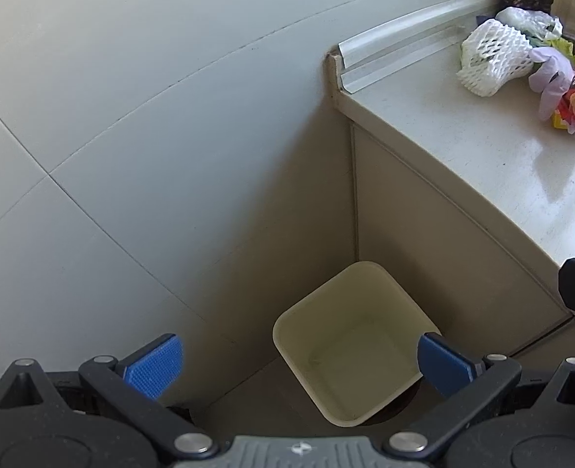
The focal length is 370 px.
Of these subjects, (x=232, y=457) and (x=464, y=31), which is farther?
(x=464, y=31)

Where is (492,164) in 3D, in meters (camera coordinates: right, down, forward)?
(0.214, -0.075, 0.329)

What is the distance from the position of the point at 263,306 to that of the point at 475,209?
46.1 centimetres

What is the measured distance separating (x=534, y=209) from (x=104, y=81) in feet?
1.37

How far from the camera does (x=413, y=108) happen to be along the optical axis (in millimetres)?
386

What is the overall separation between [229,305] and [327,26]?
0.46m

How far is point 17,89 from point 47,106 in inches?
1.32

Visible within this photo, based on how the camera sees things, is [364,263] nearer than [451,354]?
No

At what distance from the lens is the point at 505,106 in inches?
14.61

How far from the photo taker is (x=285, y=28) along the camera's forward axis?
1.081ft

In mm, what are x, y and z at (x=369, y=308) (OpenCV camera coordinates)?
(161, 147, 683)

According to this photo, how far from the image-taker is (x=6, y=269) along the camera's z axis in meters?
0.29

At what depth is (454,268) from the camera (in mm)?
473

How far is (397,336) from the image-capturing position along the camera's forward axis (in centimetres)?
65.5

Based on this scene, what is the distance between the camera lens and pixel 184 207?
0.41 meters

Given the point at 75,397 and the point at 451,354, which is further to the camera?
the point at 451,354

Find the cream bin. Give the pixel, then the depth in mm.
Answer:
(354, 342), 724 mm

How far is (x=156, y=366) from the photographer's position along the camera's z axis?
0.363ft
